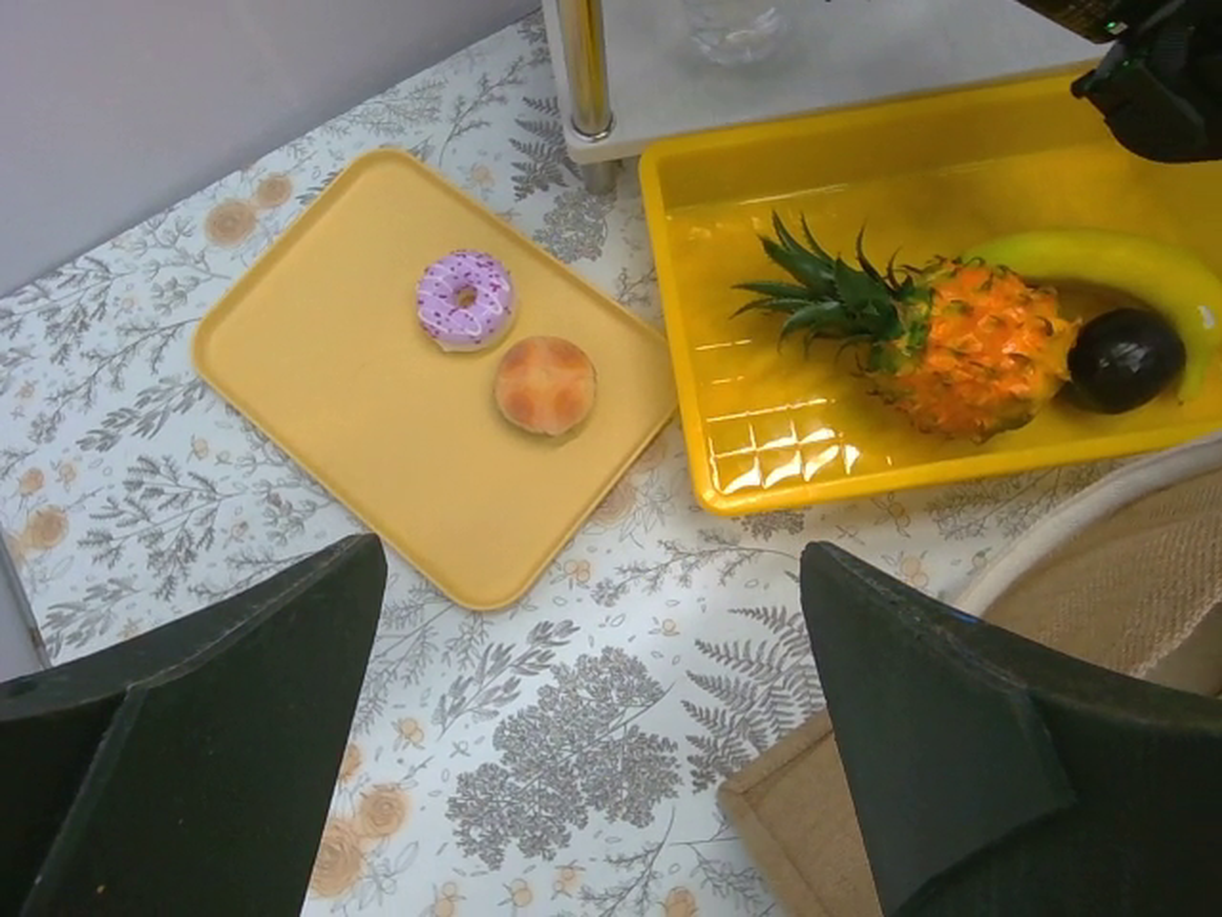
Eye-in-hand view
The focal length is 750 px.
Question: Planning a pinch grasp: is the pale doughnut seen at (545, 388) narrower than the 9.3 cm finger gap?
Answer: yes

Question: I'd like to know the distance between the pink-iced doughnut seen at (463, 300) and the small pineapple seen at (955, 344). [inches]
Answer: around 12 in

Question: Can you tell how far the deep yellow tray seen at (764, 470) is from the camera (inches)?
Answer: around 19 in

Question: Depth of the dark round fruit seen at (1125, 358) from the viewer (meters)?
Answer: around 0.43 m

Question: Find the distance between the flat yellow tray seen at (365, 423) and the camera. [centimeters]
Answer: around 51 cm

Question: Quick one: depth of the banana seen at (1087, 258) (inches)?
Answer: around 17 in

